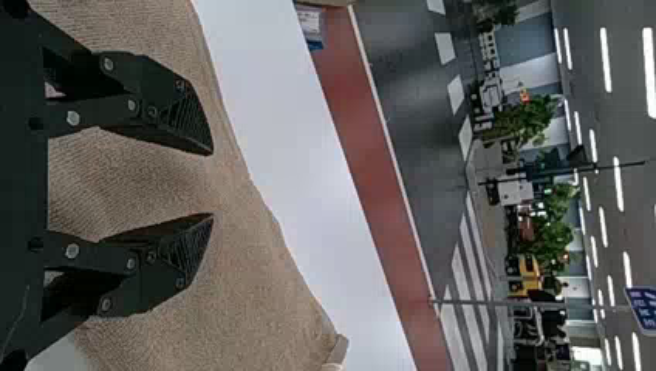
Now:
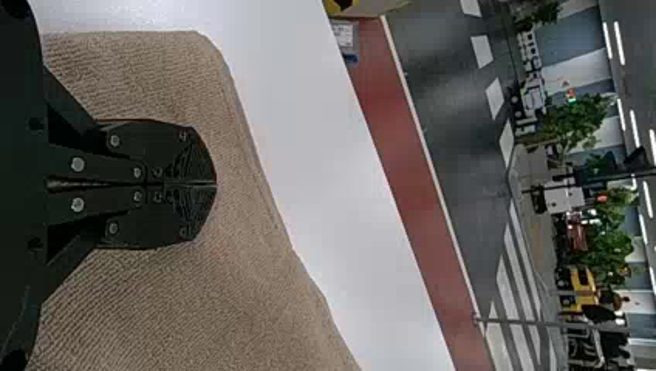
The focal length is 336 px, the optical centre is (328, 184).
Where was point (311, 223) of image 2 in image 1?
[269, 166]
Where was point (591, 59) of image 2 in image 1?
[544, 62]
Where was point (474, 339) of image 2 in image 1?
[429, 319]
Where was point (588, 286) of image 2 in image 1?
[533, 272]
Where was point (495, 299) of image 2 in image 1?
[450, 282]
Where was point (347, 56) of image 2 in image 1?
[312, 42]
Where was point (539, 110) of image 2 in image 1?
[496, 108]
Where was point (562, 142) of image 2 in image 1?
[515, 139]
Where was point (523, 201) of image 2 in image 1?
[479, 193]
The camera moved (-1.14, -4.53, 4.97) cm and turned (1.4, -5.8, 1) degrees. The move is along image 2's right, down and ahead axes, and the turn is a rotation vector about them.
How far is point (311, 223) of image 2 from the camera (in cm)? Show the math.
In image 1: (269, 166)
Lens distortion: small
Without the rotation = (269, 166) rotated by (-1.4, 5.8, -1) degrees = (303, 175)
Disparity in y = 175 − 223 = -48 px
Pixels from centre = 175 − 184 = -9 px
Depth = (focal length × move down − pixels from centre × move ahead) / disparity = (336 × (-4.53) − (-9) × 4.97) / (-48) = (-1522.08 − (-44.73)) / (-48) = -1477.35 / (-48) = 30.8 cm
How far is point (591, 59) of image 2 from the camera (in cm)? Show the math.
In image 1: (544, 62)
Lens distortion: small
Without the rotation = (544, 62) rotated by (-1.4, 5.8, -1) degrees = (591, 58)
Disparity in y = 58 − 59 = -1 px, too small to triangulate
Depth ≈ 1088.3 cm
